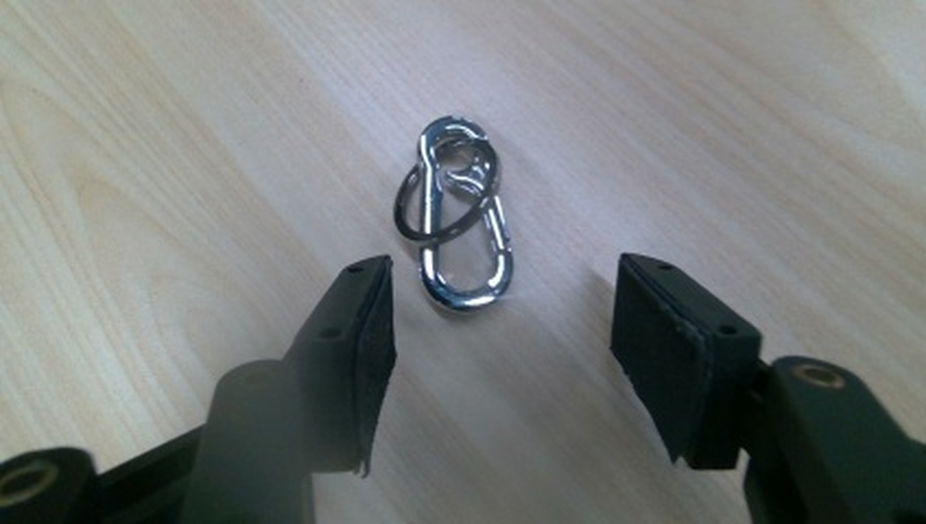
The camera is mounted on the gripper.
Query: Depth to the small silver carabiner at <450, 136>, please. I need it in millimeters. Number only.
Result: 120
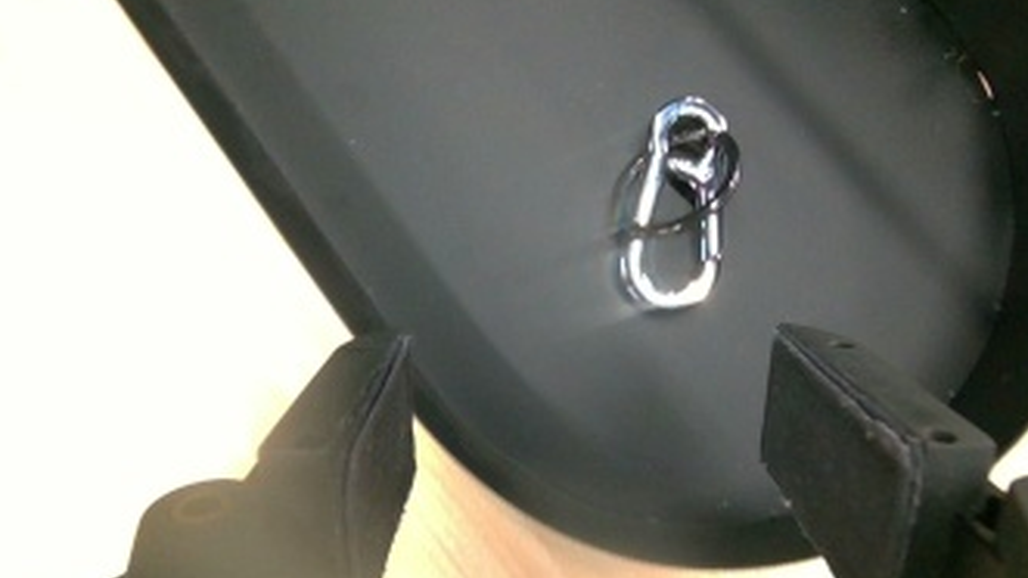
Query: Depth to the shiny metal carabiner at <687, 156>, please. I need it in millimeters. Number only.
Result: 163
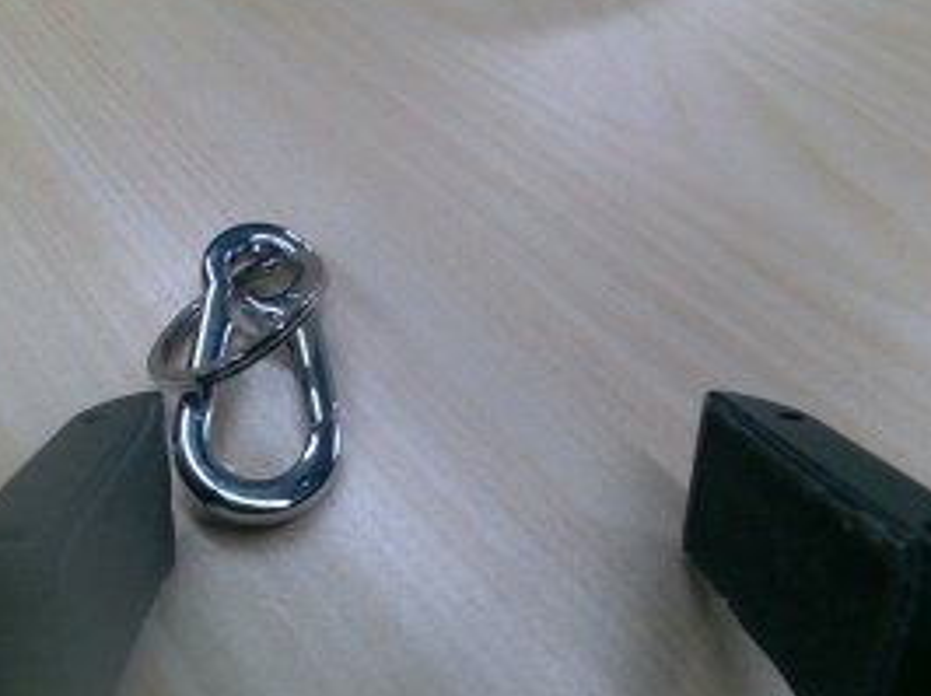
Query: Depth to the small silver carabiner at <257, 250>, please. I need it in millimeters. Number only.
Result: 123
